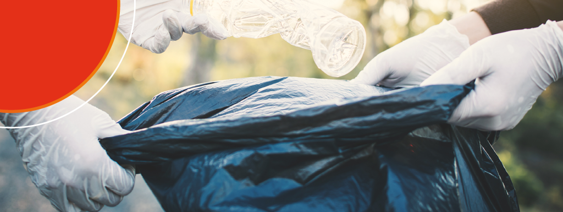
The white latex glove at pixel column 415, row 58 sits 36.2 cm from the camera.
